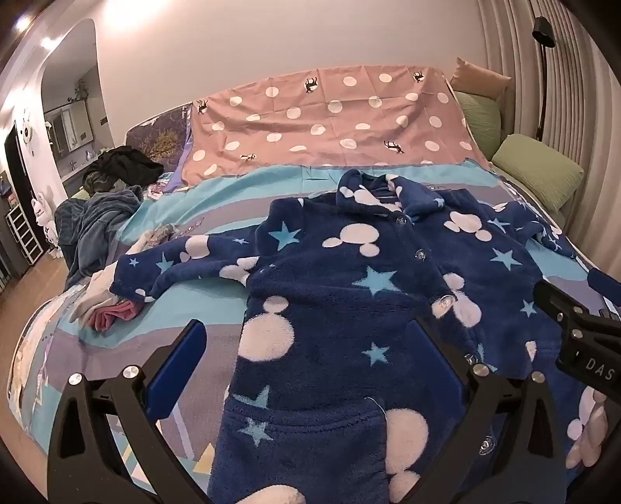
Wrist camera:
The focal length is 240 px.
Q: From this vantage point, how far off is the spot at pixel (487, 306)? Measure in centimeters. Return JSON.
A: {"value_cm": 20.7}
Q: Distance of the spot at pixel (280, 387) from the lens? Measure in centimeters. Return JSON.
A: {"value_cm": 17.6}
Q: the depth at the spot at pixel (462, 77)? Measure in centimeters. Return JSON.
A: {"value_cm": 84.2}
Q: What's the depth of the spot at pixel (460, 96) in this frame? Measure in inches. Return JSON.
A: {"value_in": 35.5}
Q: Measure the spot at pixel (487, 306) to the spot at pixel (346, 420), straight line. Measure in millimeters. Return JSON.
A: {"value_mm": 196}
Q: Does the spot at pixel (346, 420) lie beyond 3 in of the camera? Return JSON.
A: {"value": true}
